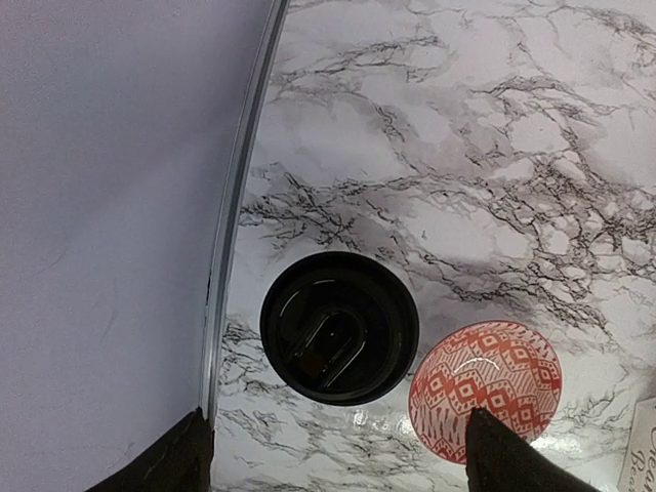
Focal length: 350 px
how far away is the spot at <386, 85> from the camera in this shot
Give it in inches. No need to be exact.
~12 in
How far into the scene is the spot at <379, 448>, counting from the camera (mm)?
~289 mm
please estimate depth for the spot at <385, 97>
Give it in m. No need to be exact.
~0.29 m
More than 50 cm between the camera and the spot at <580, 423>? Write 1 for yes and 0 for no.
0
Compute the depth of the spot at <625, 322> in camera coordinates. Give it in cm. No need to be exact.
~24 cm
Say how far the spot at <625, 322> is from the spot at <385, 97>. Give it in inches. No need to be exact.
~12 in
